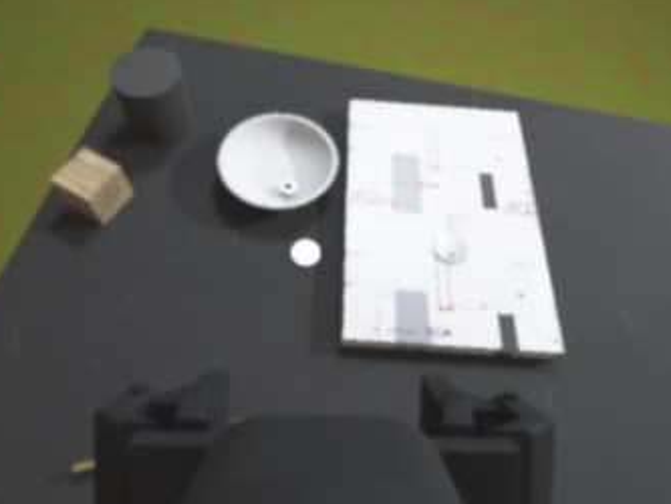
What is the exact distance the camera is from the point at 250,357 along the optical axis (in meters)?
0.351

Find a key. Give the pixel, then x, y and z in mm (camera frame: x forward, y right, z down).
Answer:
[452, 244], at (388, 93, -6)

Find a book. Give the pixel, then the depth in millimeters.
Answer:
(420, 206), 407 millimeters

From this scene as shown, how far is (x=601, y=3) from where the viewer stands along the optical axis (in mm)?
1888

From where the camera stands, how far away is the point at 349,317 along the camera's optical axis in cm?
35.5

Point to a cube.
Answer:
[93,186]

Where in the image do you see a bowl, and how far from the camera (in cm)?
(277, 160), 43.4 cm

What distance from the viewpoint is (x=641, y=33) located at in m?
1.815

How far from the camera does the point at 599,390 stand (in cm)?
36.1

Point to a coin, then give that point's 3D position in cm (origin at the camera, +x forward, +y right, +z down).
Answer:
(305,253), at (39.3, -2.5, 0.1)
